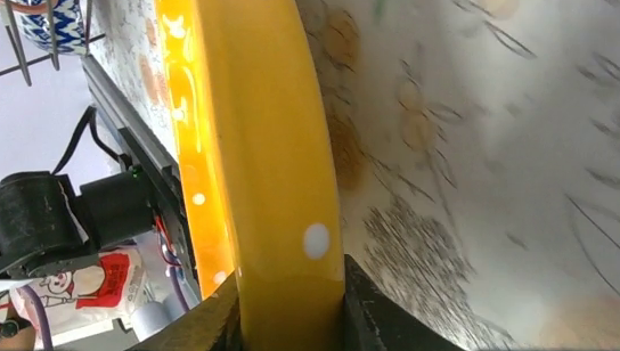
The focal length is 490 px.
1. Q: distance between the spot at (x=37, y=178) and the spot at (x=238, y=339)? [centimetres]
39.4
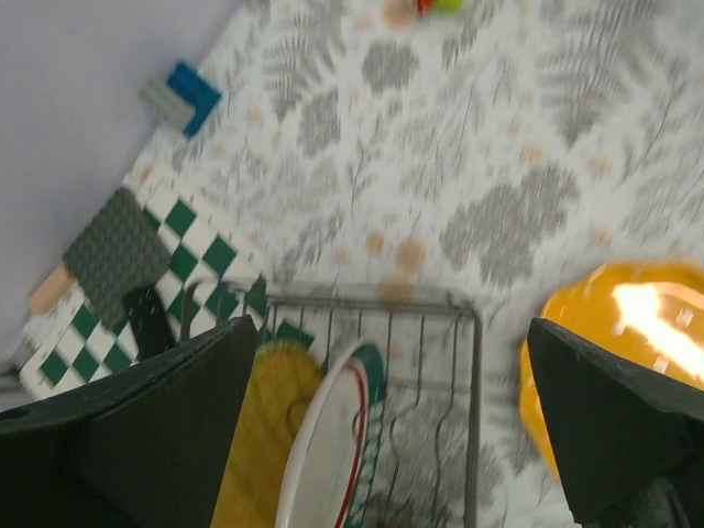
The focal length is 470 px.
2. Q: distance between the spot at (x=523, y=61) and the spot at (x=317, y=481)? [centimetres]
39.3
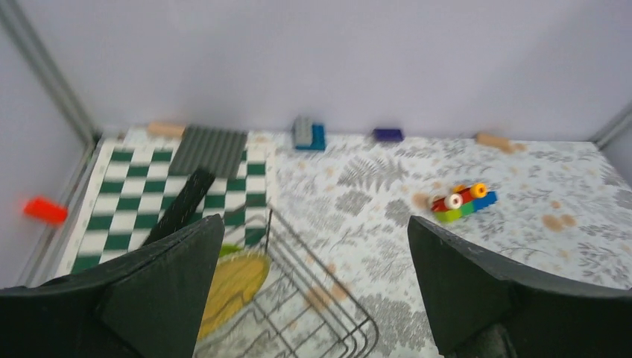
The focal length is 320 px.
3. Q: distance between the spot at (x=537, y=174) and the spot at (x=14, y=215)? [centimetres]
98.9
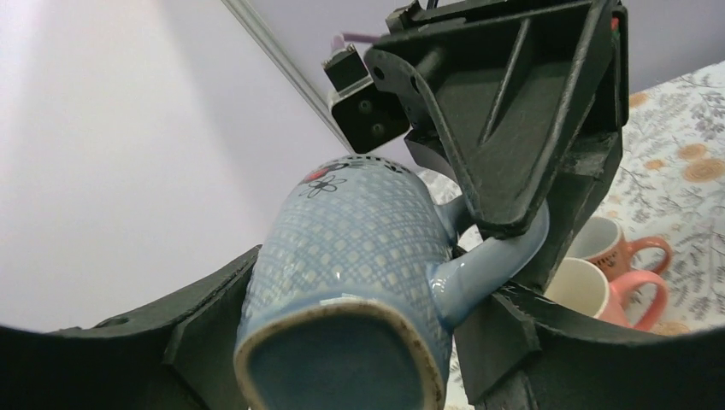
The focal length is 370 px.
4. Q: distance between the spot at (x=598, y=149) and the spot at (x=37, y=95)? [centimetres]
68.6
